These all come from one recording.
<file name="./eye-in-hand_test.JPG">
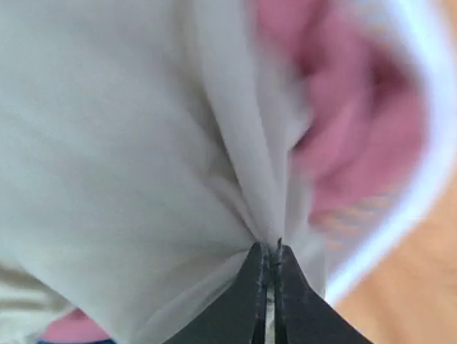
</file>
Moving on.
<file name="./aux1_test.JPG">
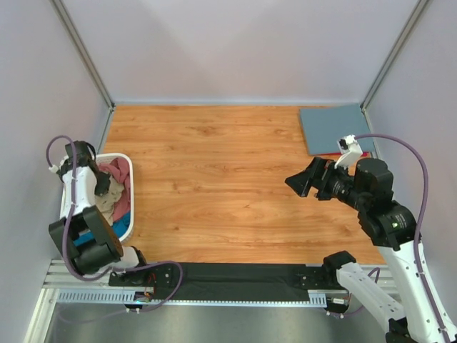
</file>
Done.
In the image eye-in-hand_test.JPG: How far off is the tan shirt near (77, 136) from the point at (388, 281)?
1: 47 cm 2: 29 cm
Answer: 2
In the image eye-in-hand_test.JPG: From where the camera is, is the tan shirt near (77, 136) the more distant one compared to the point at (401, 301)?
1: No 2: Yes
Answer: 1
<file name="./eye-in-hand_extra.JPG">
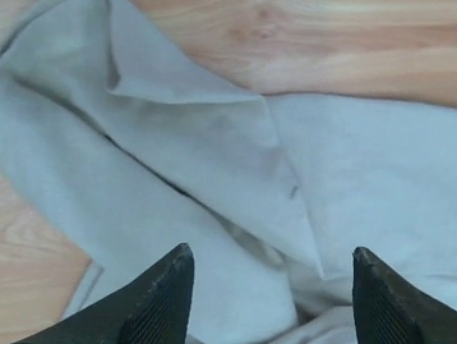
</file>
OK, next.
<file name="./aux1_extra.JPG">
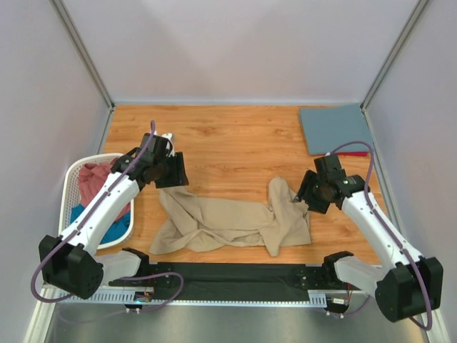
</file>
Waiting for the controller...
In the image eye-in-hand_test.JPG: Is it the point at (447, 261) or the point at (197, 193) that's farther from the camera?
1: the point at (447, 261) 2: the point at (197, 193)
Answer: 1
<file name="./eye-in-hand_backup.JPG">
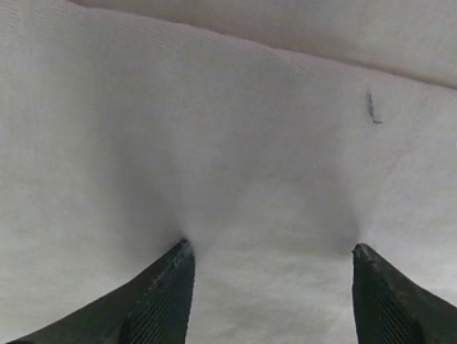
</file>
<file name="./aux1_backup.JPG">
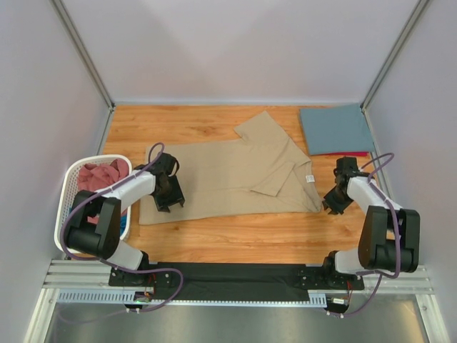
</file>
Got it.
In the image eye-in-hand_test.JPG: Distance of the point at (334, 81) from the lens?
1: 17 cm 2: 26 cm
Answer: 2
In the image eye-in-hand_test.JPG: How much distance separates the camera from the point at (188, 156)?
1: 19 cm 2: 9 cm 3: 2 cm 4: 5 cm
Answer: 1
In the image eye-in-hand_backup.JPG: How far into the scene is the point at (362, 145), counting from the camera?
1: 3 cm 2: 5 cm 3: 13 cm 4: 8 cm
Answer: 3
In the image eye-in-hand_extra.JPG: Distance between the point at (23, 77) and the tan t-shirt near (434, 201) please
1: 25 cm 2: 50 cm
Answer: 1
